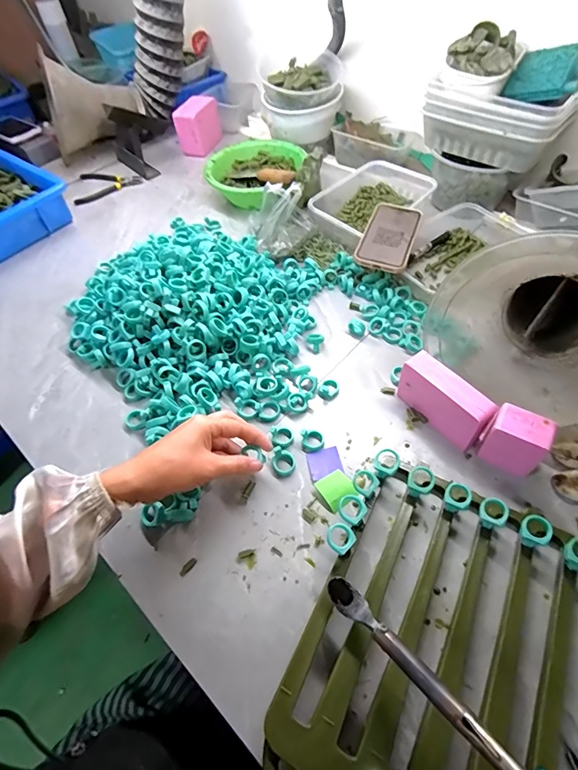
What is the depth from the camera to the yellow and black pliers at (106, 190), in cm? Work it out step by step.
Opposite edges: (73, 201), (142, 180)
Actual size across the line of sight ≈ 16.4 cm
Size in the image = sqrt((142 - 73)^2 + (201 - 180)^2) = 72 px
Focal length ≈ 400 px
Distance = focal length * actual size / size in the image = 400 * 16.4 / 72 = 91.1 cm
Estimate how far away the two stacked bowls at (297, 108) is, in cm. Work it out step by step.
Opposite edges: (325, 50), (325, 143)
Actual size across the line of sight ≈ 19.2 cm
Size in the image = 143 - 50 = 93 px
Distance = focal length * actual size / size in the image = 400 * 19.2 / 93 = 82.6 cm
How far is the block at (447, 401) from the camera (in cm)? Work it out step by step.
Opposite edges: (401, 369), (482, 431)
Actual size across the line of sight ≈ 11.9 cm
Size in the image = sqrt((482 - 401)^2 + (431 - 369)^2) = 102 px
Distance = focal length * actual size / size in the image = 400 * 11.9 / 102 = 46.7 cm
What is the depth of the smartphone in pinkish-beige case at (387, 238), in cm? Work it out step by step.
Opposite edges: (395, 205), (375, 269)
Actual size across the line of sight ≈ 10.5 cm
Size in the image = sqrt((395 - 375)^2 + (269 - 205)^2) = 67 px
Distance = focal length * actual size / size in the image = 400 * 10.5 / 67 = 62.7 cm
